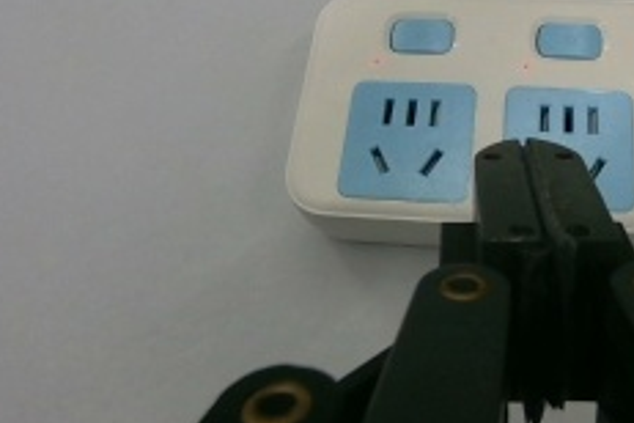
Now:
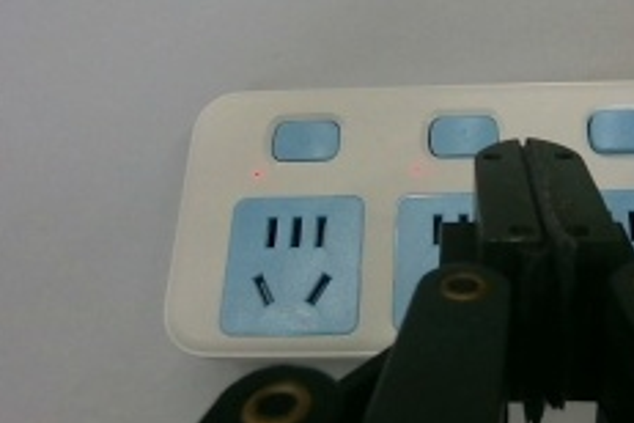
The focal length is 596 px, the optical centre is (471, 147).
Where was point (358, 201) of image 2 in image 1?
[470, 90]
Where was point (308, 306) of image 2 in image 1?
[421, 176]
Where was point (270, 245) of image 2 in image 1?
[386, 122]
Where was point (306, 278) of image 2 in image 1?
[420, 152]
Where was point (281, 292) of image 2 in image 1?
[396, 163]
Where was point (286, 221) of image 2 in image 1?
[403, 102]
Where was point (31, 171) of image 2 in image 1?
[152, 65]
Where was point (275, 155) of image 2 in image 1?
[393, 46]
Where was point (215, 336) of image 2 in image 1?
[333, 197]
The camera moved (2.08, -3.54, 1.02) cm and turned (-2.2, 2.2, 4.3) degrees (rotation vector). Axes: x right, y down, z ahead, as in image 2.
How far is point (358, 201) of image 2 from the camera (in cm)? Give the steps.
Same point in image 1: (470, 90)
Lens distortion: small
Corrected for the turn = (470, 90) rotated by (2.2, -2.2, -4.3) degrees = (442, 68)
Parallax in y = 68 - 201 = -133 px
Pixels from centre = 68 - 147 = -79 px
Depth = (focal length × move down - pixels from centre × move ahead) / parallax = (596 × (-3.54) - (-79) × 1.02) / (-133) = (-2109.84 - (-80.58)) / (-133) = -2029.26 / (-133) = 15.3 cm
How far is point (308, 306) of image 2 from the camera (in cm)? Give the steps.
Same point in image 1: (421, 176)
Lens distortion: small
Corrected for the turn = (421, 176) rotated by (2.2, -2.2, -4.3) degrees = (399, 158)
Parallax in y = 158 - 306 = -148 px
Pixels from centre = 158 - 147 = 11 px
Depth = (focal length × move down - pixels from centre × move ahead) / parallax = (596 × (-3.54) - 11 × 1.02) / (-148) = (-2109.84 - 11.22) / (-148) = -2121.06 / (-148) = 14.3 cm
